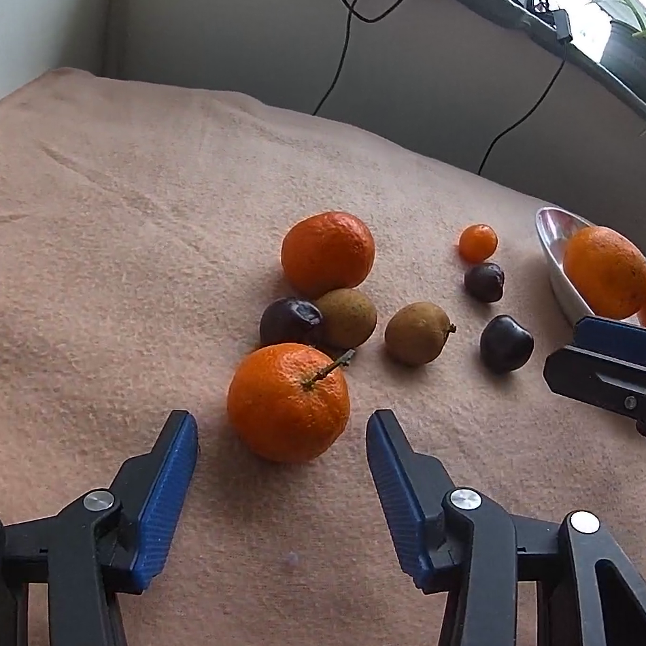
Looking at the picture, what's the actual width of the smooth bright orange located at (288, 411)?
It measures about 3.6 centimeters.

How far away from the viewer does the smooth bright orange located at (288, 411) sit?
Maybe 11.2 centimeters.

